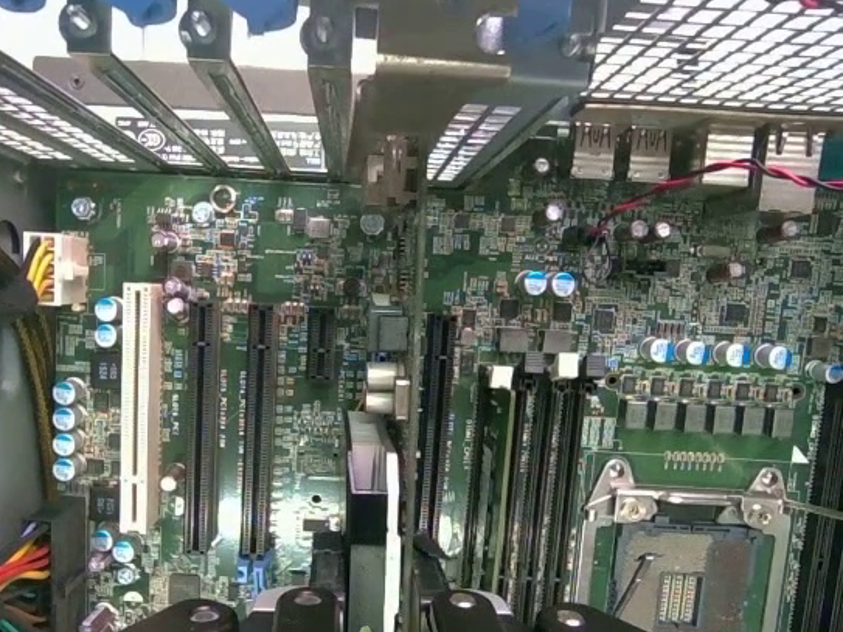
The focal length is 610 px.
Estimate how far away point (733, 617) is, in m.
0.225
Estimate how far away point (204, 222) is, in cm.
21.3
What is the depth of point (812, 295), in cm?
21.3
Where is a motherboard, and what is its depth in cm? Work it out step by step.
Location: (614, 387)
Edge pixels: (58, 383), (819, 432)
Size in pixels = √((819 − 58)² + (432 − 383)²) = 763 px
Actual size ≈ 27.3 cm
Depth = focal length × actual size ÷ size in pixels = 610 × 27.3 ÷ 763 = 21.8 cm
